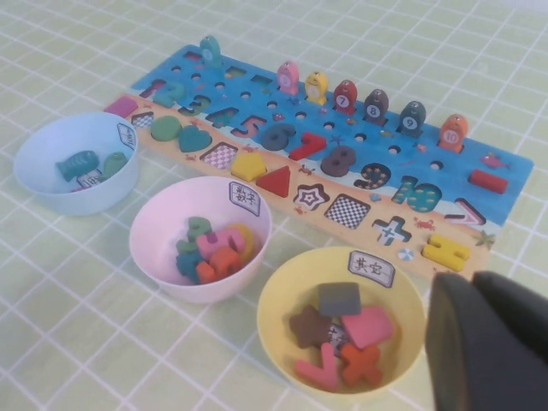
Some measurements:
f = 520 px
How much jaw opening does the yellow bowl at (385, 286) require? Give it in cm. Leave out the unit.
11.7
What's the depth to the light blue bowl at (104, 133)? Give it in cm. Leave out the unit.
55.2
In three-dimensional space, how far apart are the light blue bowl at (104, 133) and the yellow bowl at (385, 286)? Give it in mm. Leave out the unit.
335
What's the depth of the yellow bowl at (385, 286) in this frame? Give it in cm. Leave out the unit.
40.6
